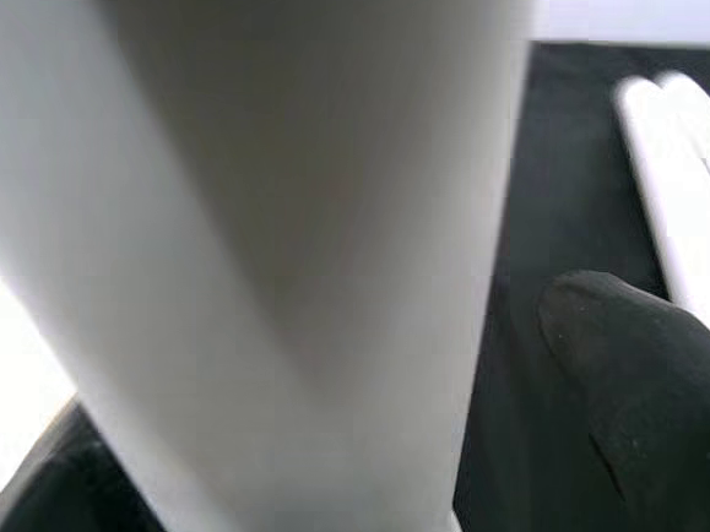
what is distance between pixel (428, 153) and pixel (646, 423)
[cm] approx. 4.5 cm
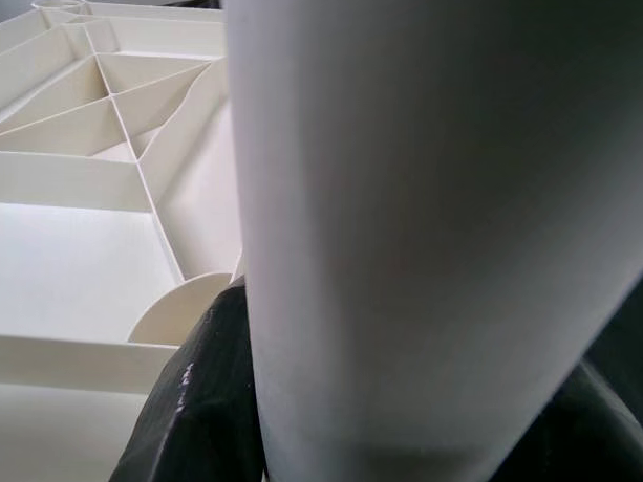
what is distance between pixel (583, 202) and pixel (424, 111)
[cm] approx. 2.1 cm
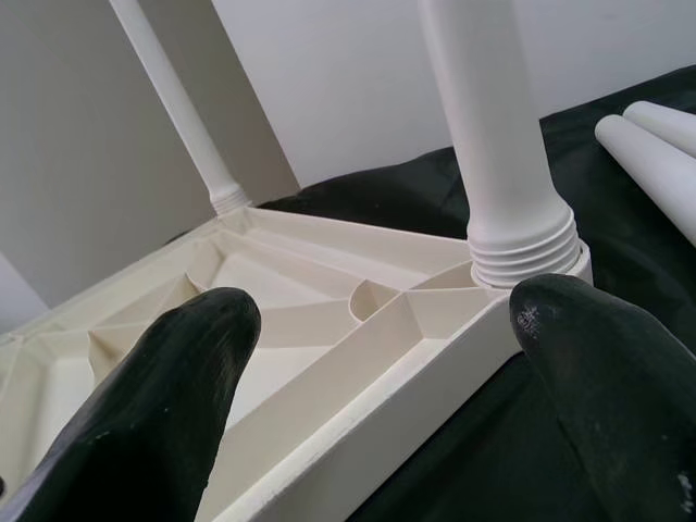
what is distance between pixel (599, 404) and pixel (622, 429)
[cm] approx. 0.5 cm
